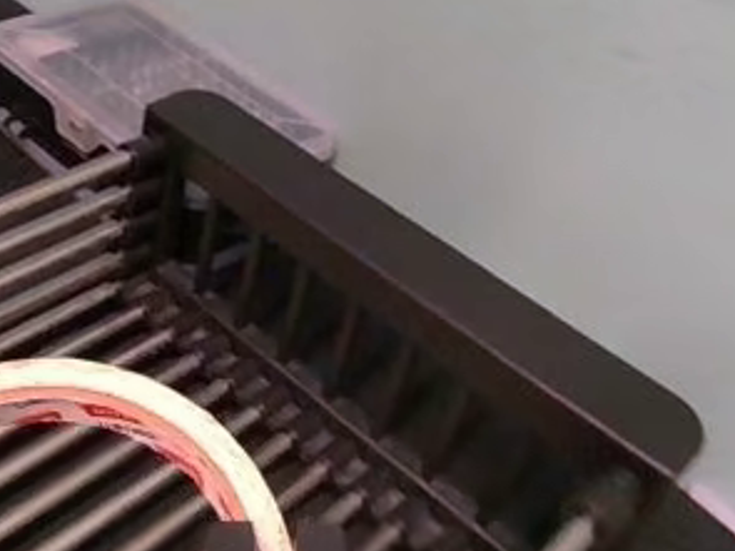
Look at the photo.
Depth of the surface at <561, 203> from the viewer?
A) 30.6 inches B) 62.5 inches C) 15.0 inches
=> C
Work out how far the surface at <374, 113> is from the camera's viewpoint.
A) 9.9 inches B) 16.8 inches
=> B
Range to the surface at <671, 43>?
A) 3.1 inches B) 6.4 inches C) 13.0 inches D) 1.5 inches
=> C
Looking at this photo, is the surface at <467, 305> or the surface at <108, 185> farther from where the picture was taken?
A) the surface at <108, 185> B) the surface at <467, 305>
=> A
How long would a straight line from the surface at <561, 203> to the surface at <108, 185> be?
A) 6.7 inches B) 9.5 inches
=> A
What is the depth value of the surface at <110, 315>?
A) 14.9 inches B) 8.3 inches
=> A
How far away from the viewer does the surface at <534, 118> sit?
A) 14.7 inches B) 9.0 inches C) 5.5 inches
=> A
